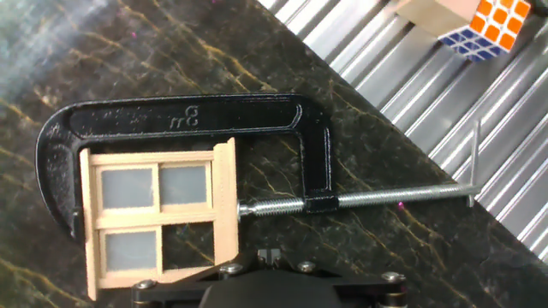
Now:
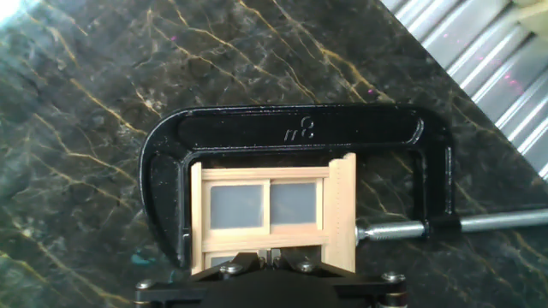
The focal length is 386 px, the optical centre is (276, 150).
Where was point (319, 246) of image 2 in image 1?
[211, 223]
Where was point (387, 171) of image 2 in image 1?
[273, 154]
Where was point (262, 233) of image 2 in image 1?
[152, 211]
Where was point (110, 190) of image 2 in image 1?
[14, 176]
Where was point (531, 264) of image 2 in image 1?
[422, 239]
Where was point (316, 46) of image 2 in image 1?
[199, 43]
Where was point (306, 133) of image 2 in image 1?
[190, 121]
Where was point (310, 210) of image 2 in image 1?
[200, 190]
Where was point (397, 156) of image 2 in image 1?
[283, 141]
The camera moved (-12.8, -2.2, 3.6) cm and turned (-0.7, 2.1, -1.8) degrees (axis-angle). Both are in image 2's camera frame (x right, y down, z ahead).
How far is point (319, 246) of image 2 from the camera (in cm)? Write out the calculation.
In image 1: (211, 223)
Lens distortion: small
With the camera's turn undone = (211, 223) rotated by (0.7, -2.1, 1.8) degrees = (194, 216)
Parallax in x = 194 − 319 = -125 px
Pixels from centre = 194 − 276 = -82 px
Depth = (focal length × move right − pixels from centre × move ahead) ÷ parallax = (386 × (-12.8) − (-82) × 3.6) ÷ (-125) = (-4940.8 − (-295.2)) ÷ (-125) = -4645.6 ÷ (-125) = 37.2 cm
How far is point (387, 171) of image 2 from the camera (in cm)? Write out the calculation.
In image 1: (273, 154)
Lens distortion: small
With the camera's turn undone = (273, 154) rotated by (0.7, -2.1, 1.8) degrees = (259, 149)
Parallax in x = 259 − 387 = -128 px
Pixels from centre = 259 − 276 = -17 px
Depth = (focal length × move right − pixels from centre × move ahead) ÷ parallax = (386 × (-12.8) − (-17) × 3.6) ÷ (-128) = (-4940.8 − (-61.2)) ÷ (-128) = -4879.6 ÷ (-128) = 38.1 cm
